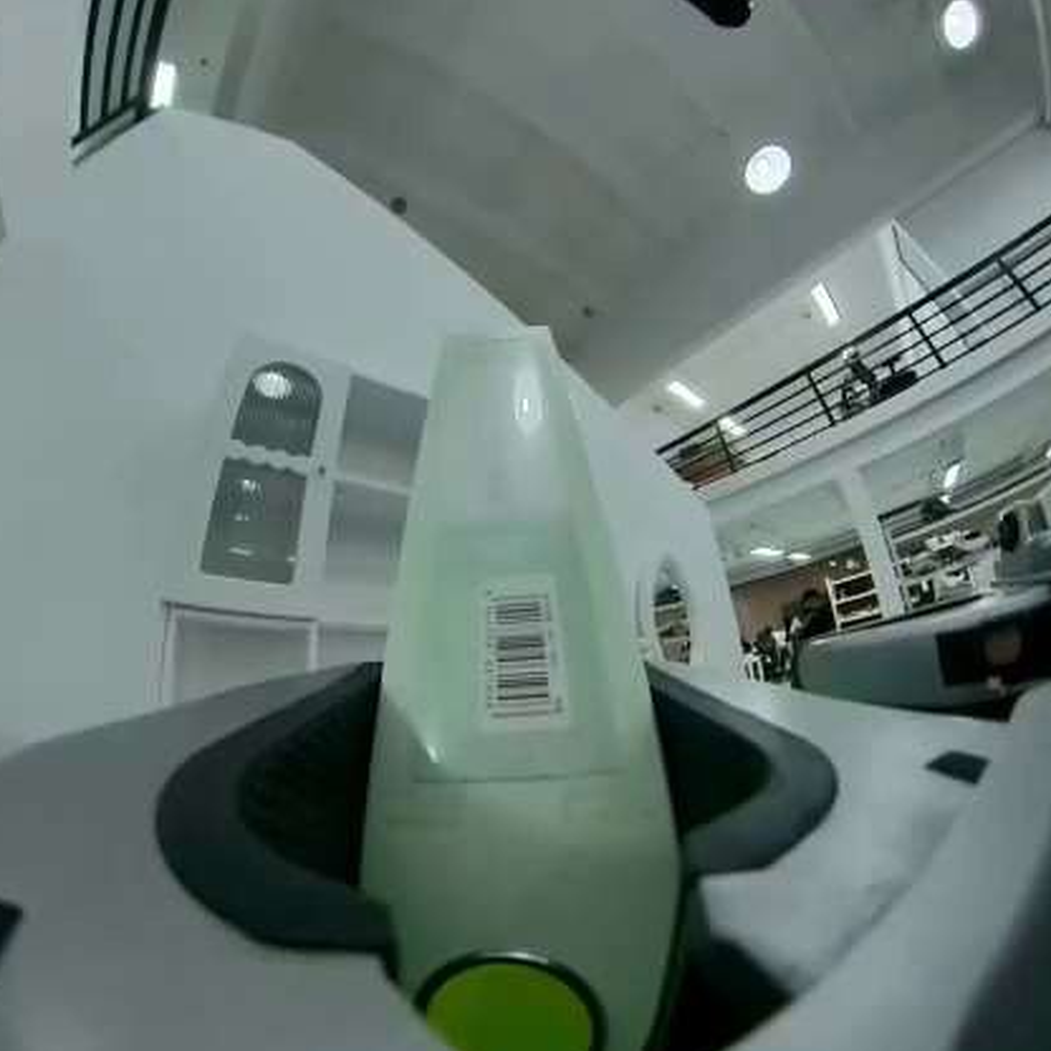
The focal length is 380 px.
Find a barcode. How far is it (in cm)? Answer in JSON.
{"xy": [521, 658], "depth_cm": 9.2}
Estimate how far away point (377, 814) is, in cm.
6.8
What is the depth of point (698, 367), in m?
5.266
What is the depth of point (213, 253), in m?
1.048
